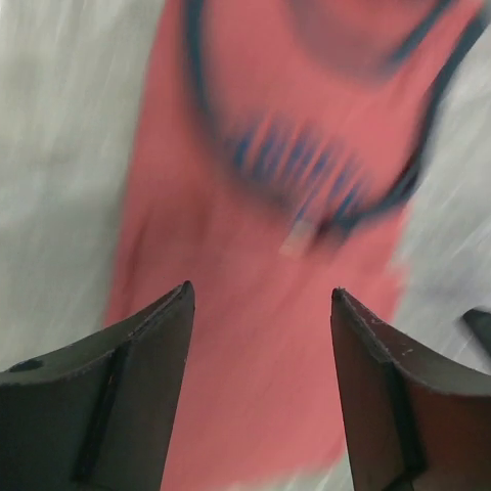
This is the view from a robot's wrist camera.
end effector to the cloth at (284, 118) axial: 17.6 centimetres.
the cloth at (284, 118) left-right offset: Right: 0.9 centimetres.
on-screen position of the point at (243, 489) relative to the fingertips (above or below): Below.
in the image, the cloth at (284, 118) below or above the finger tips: Above.
